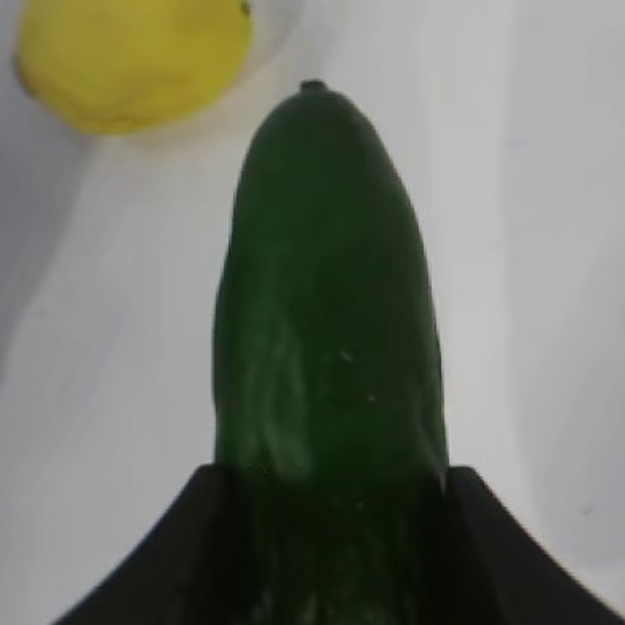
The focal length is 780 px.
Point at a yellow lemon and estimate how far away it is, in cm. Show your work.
Pixel: (130, 55)
Edges: (16, 67), (238, 67)
Size in the image = 238 - 16 = 222 px
Real size: about 7.0 cm
Distance from the camera = focal length * real size / size in the image = 780 * 7.0 / 222 = 24.6 cm
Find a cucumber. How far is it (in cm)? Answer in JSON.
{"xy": [330, 302], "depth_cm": 10.5}
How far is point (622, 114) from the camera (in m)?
0.24
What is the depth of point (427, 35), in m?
0.25
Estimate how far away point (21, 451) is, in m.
0.28
